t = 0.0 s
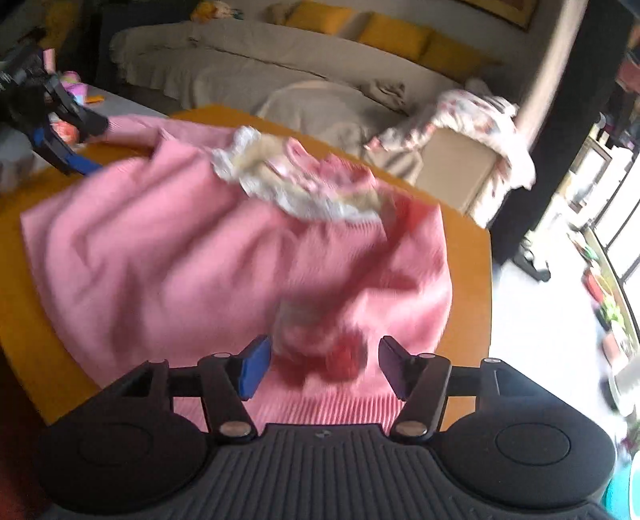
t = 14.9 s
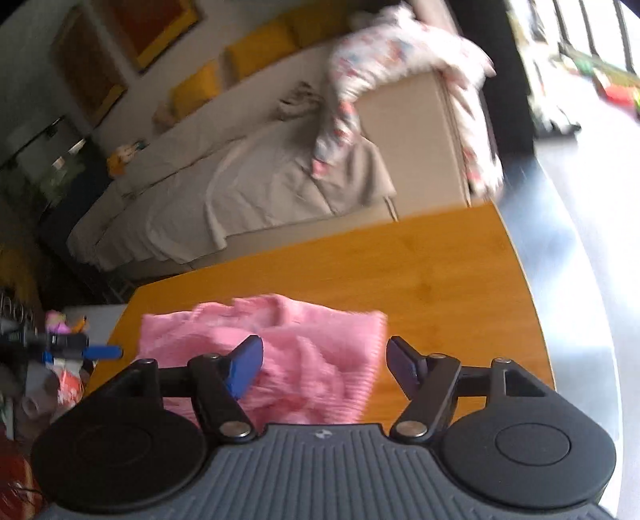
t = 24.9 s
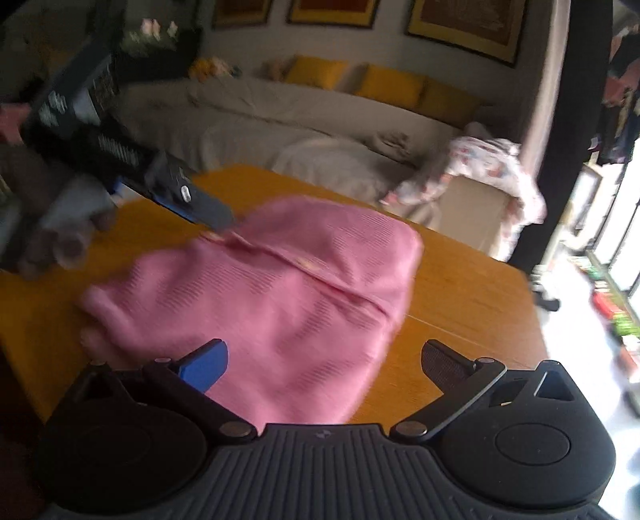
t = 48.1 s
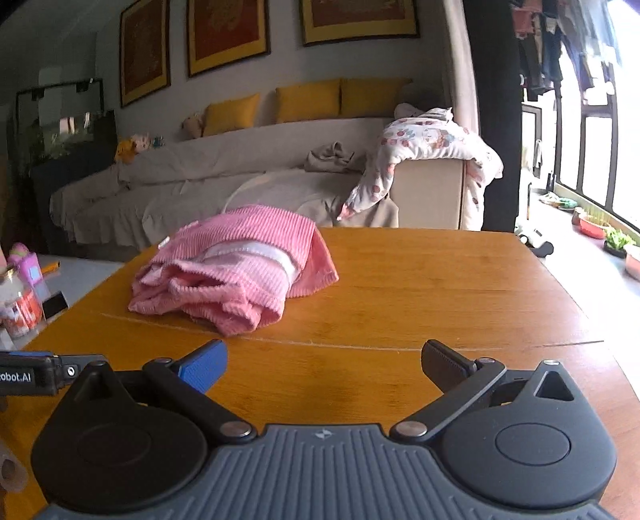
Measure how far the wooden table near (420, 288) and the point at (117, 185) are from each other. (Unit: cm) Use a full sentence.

The distance separating the wooden table near (420, 288) and the point at (117, 185) is roughly 248.1 cm.

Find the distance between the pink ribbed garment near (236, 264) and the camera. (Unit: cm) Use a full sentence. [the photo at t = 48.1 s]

Looking through the camera, the pink ribbed garment near (236, 264) is about 23.9 cm away.

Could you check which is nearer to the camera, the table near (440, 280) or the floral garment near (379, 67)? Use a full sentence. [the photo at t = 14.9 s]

Measured from the camera, the closer of the table near (440, 280) and the floral garment near (379, 67) is the table.

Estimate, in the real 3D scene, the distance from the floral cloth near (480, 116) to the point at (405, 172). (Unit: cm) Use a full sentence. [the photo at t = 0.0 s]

Going straight from the floral cloth near (480, 116) to the point at (405, 172) covers 31.4 cm.

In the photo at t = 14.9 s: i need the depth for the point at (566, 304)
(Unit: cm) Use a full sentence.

The distance between the lens and the point at (566, 304) is 62.0 cm.

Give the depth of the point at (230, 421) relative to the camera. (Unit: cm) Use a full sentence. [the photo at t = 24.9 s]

The camera is separated from the point at (230, 421) by 6.0 cm.

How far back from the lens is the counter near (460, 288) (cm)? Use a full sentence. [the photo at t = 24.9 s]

Looking through the camera, the counter near (460, 288) is about 35.7 cm away.

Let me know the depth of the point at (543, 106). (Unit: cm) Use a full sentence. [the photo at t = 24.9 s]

In camera coordinates, the point at (543, 106) has a depth of 82.4 cm.

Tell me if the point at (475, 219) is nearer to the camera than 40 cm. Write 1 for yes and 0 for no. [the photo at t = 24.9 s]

0

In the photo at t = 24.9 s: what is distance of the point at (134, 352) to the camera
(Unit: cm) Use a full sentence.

The z-distance from the camera to the point at (134, 352) is 15.3 cm.

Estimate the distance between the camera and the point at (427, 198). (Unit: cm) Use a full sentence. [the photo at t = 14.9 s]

The distance from the camera to the point at (427, 198) is 79.2 cm.

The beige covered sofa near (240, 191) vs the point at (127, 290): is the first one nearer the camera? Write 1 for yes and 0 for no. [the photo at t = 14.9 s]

1

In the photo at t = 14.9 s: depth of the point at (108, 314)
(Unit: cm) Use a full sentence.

The depth of the point at (108, 314) is 78.0 cm.

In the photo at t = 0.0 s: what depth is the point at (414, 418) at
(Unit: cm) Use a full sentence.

The camera sees the point at (414, 418) at a depth of 6.0 cm.

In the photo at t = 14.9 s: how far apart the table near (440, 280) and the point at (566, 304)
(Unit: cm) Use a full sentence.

The distance from the table near (440, 280) to the point at (566, 304) is 70.3 cm.

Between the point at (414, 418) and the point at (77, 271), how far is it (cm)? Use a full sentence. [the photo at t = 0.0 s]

The real-world distance between the point at (77, 271) and the point at (414, 418) is approximately 25.5 cm.

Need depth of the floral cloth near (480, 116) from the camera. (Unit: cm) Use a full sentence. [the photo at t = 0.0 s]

In camera coordinates, the floral cloth near (480, 116) has a depth of 70.1 cm.

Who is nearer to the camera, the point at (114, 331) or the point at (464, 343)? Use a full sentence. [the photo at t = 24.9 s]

Checking the point at (114, 331) against the point at (464, 343), the one with less depth is the point at (114, 331).

